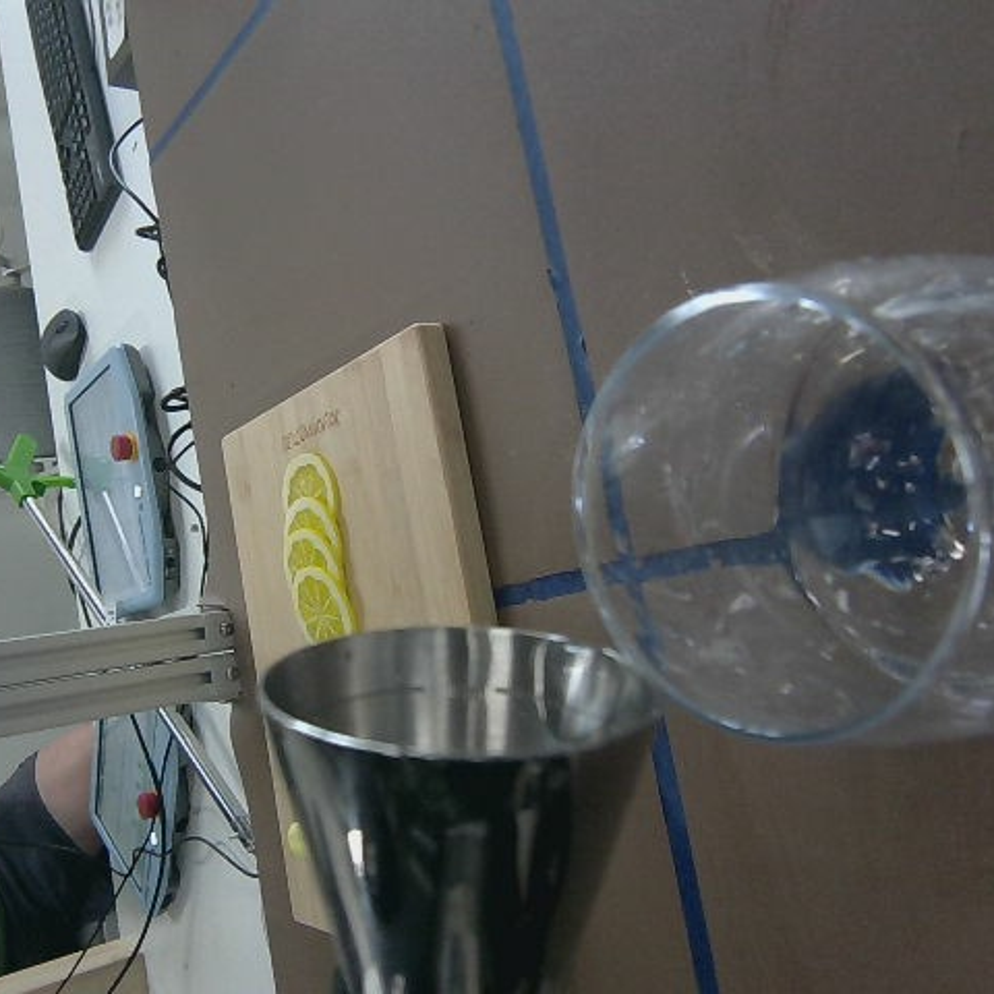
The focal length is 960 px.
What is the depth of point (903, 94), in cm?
29.8
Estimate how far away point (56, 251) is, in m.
1.329
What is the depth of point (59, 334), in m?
1.269
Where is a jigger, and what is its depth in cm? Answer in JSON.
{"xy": [450, 885], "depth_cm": 17.2}
